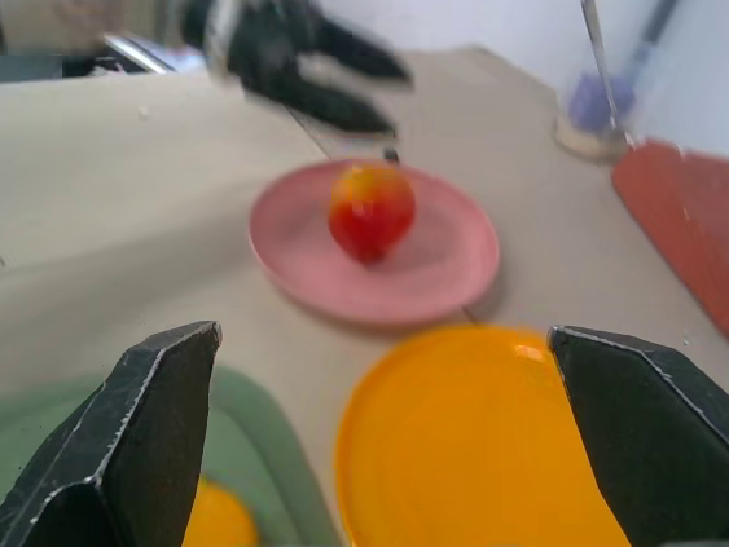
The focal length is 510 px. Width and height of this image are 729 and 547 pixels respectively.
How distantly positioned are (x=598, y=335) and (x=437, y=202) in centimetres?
37.6

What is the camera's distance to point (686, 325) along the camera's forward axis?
1.347 feet

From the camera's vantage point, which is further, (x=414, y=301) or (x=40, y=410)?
(x=414, y=301)

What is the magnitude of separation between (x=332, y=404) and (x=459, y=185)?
0.961 feet

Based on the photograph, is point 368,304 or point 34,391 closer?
point 34,391

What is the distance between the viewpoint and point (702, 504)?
65mm

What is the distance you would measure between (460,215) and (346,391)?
20.5 centimetres

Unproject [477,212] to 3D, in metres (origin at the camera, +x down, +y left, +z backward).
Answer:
(-0.051, -0.095, -0.440)

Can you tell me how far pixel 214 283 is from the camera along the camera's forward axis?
359 millimetres

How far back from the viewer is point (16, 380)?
279 millimetres

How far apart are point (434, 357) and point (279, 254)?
0.451ft

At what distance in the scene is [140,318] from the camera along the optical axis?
32.5cm

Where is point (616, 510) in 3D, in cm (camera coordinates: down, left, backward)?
(3.8, -4.1, -8.3)

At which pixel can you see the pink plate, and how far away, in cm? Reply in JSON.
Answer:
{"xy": [437, 264], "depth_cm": 40.8}

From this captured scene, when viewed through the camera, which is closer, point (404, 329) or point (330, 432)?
point (330, 432)

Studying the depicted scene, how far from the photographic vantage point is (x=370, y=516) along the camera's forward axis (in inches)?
9.67

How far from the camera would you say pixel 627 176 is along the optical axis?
1.757 feet

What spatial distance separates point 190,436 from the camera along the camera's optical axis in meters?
0.081
